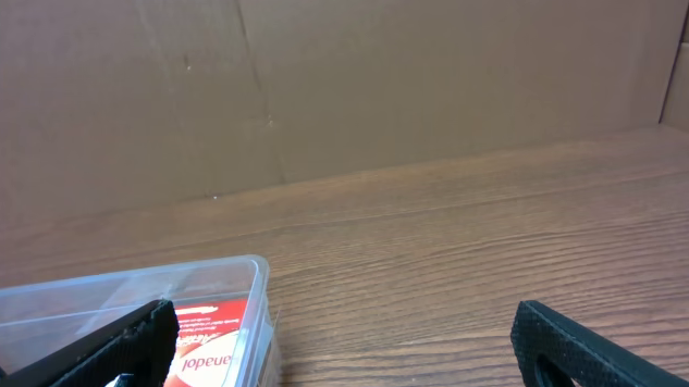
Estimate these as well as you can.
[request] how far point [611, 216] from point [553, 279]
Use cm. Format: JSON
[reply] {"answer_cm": 14.2}
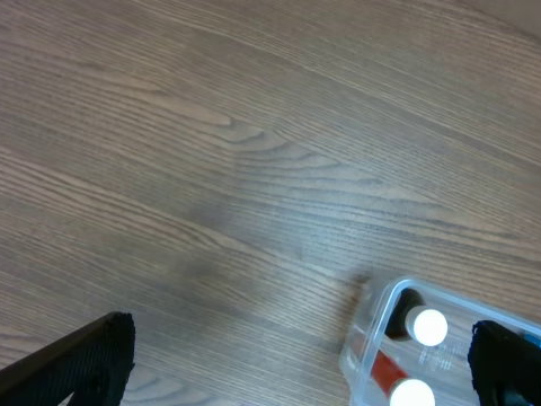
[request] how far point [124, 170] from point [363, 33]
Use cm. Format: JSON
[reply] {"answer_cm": 31.8}
